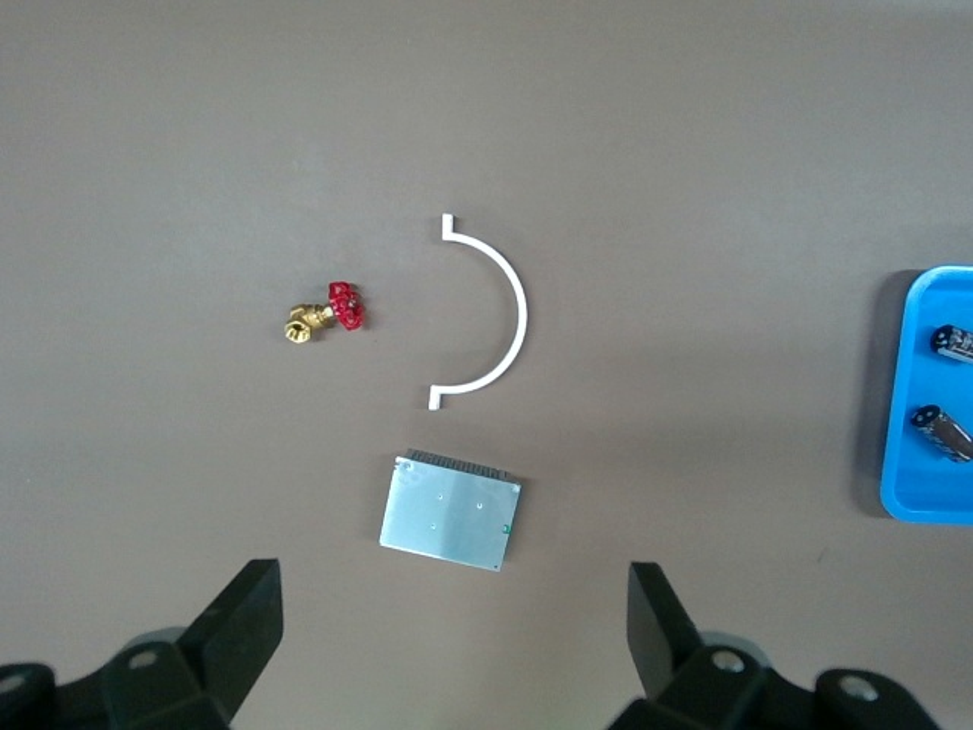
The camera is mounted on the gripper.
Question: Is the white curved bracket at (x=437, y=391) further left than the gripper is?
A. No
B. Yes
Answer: B. Yes

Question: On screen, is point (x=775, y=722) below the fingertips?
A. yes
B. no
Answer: A. yes

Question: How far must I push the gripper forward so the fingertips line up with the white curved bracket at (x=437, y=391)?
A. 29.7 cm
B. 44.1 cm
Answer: B. 44.1 cm

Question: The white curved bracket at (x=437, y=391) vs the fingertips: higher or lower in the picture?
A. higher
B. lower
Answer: A. higher

